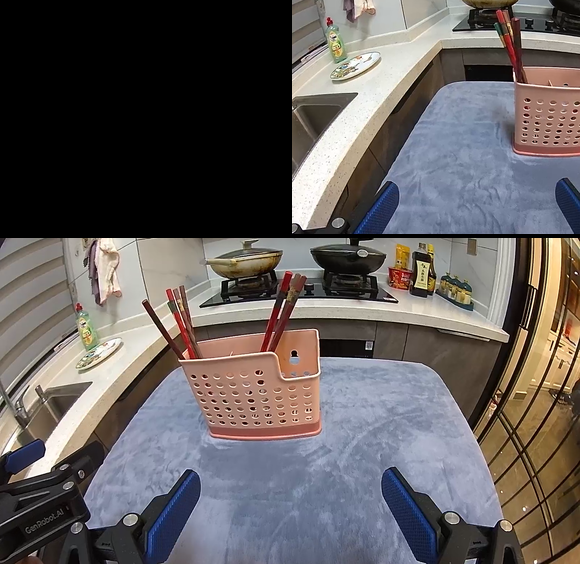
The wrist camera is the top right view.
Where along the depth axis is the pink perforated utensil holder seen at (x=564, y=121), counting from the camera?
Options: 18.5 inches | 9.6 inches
9.6 inches
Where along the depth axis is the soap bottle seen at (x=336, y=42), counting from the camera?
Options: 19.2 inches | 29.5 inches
29.5 inches
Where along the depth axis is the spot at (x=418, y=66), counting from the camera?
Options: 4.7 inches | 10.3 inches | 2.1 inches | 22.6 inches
22.6 inches
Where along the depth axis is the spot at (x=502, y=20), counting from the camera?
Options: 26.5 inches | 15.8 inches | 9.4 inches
9.4 inches
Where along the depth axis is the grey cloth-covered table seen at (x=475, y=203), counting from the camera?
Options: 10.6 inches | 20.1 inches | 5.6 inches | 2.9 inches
10.6 inches
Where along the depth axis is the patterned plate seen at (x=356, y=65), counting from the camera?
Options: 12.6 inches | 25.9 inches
25.9 inches
